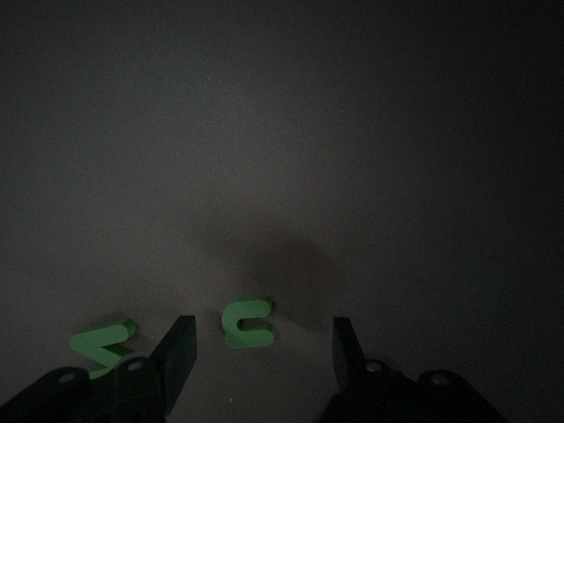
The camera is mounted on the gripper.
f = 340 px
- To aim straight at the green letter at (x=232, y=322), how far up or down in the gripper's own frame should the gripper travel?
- Up by 1.0 cm
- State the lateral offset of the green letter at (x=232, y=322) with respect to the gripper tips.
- Left by 1.5 cm
